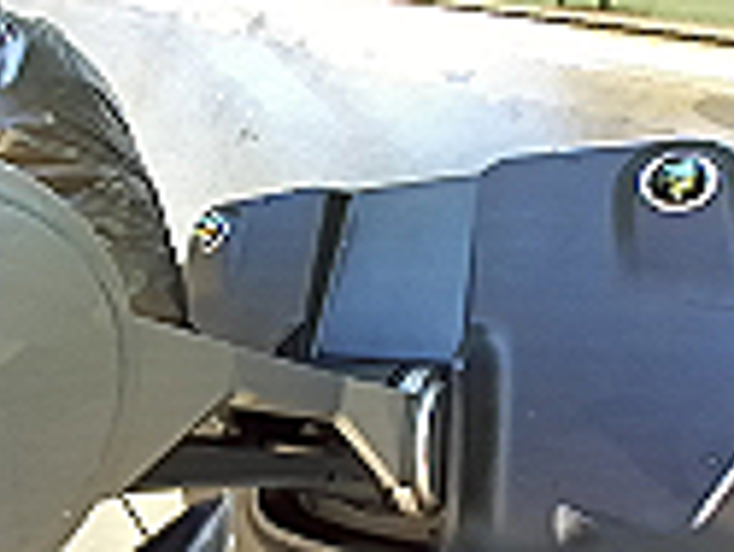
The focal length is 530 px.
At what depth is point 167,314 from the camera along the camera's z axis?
34.7 centimetres

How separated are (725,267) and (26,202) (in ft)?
1.621

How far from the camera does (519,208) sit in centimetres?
54.3

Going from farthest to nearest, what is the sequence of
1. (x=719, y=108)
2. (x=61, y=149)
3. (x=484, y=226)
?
(x=719, y=108)
(x=484, y=226)
(x=61, y=149)

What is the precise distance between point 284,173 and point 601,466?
79.5 cm

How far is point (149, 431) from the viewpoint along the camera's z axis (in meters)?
0.203

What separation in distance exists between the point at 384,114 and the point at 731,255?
0.661 metres

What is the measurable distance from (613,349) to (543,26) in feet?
2.006

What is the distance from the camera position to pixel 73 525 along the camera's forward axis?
0.176 meters

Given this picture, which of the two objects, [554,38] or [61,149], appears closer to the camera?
[61,149]

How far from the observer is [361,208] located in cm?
67.4

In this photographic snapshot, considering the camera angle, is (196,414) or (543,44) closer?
(196,414)

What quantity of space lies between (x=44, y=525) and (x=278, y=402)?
14.5cm

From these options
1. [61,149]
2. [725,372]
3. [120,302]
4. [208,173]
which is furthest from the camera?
[208,173]

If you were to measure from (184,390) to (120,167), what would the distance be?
19.3 centimetres

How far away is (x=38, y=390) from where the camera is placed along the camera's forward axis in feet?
0.495

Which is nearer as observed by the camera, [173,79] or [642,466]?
[642,466]

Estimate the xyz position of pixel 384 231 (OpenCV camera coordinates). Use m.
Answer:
(0.020, -0.053, 0.646)

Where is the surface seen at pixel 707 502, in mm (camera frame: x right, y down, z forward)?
(245, 164, 406)

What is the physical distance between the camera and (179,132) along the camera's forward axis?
122.7 cm

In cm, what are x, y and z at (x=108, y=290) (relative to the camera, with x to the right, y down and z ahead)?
(-8.8, 0.5, 17.3)

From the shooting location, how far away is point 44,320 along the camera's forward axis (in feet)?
0.493

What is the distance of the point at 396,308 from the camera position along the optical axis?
59.9 centimetres
